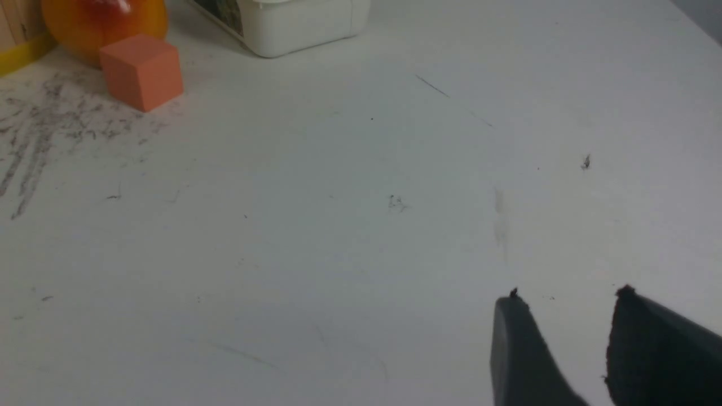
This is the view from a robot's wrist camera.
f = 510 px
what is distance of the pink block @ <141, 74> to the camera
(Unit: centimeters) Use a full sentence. The pink block @ <141, 74> is at a depth of 32.3 centimeters.
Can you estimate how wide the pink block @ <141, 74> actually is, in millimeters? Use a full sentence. The pink block @ <141, 74> is roughly 50 millimeters across.
